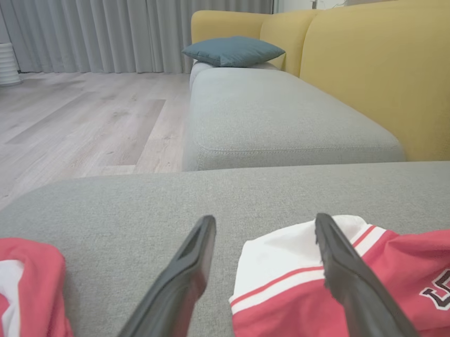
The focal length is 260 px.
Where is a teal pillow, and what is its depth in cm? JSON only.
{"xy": [236, 51], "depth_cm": 147.2}
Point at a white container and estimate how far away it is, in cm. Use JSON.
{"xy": [5, 77], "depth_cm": 227.2}
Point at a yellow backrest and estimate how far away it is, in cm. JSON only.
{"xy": [449, 67], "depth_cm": 57.3}
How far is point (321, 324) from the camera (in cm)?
16.2
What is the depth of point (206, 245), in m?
0.09
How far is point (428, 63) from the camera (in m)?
0.63
